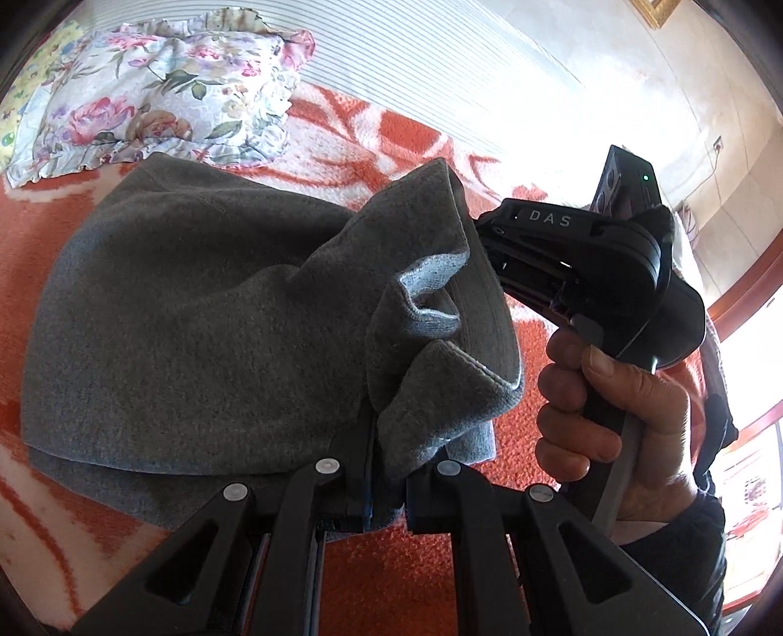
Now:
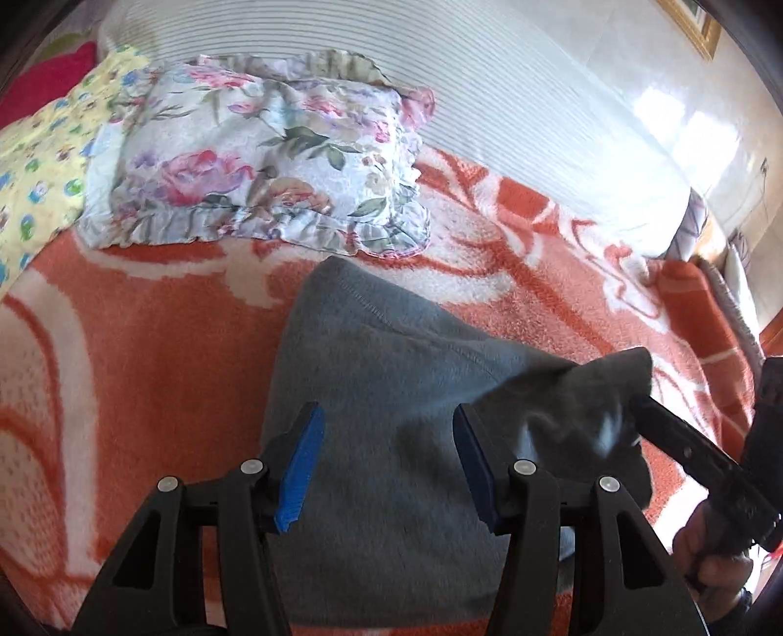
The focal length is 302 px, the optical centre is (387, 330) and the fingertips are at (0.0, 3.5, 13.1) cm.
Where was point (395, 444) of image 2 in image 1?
[130, 287]
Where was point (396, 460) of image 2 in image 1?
[126, 300]
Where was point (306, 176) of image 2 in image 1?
[171, 107]
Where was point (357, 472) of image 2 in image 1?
[89, 302]
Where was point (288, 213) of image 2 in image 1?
[156, 141]
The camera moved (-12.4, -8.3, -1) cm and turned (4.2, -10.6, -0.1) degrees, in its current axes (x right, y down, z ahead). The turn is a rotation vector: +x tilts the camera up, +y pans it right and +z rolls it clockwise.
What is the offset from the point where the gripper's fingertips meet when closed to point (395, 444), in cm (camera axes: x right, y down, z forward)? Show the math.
Match in image 1: (130, 287)
Lens distortion: too large to triangulate
Estimated depth ≈ 16.9 cm
Right of the camera ≈ 0.5 cm
Down from the camera ≈ 6.7 cm
From the fingertips = (right, down, depth) − fingertips = (0.5, 6.7, 16.9) − (0.0, 3.5, 13.1) = (0.5, 3.2, 3.8) cm
Between the fingers? no
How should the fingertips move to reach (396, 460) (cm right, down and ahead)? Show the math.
Match in image 1: (126, 300)
Lens distortion: too large to triangulate
Estimated depth ≈ 16.4 cm
Right of the camera ≈ 0.5 cm
Down from the camera ≈ 7.5 cm
From the fingertips = (right, down, depth) − fingertips = (0.5, 7.5, 16.4) − (0.0, 3.5, 13.1) = (0.5, 4.0, 3.3) cm
Between the fingers? no
